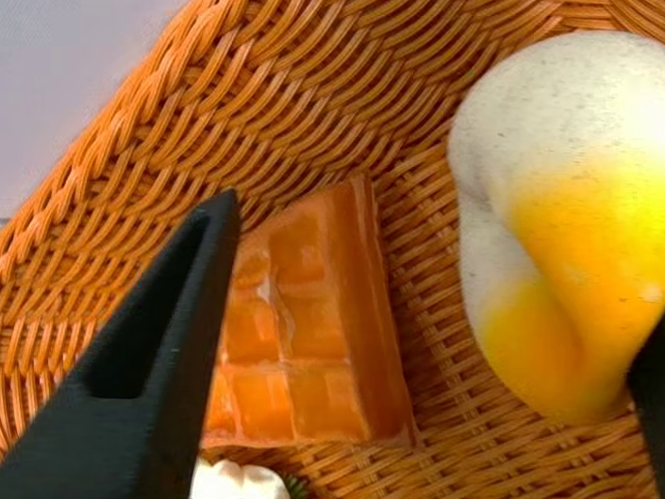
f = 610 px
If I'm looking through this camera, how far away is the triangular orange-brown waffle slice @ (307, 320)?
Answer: Roughly 19.0 centimetres.
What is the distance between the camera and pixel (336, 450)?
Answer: About 23.1 centimetres.
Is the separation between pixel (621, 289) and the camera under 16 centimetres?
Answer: Yes.
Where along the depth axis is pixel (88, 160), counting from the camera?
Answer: It's about 17.7 centimetres away.
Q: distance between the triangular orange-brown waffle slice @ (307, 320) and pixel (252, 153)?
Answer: approx 5.6 centimetres
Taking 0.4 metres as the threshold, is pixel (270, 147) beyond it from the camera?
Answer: No.
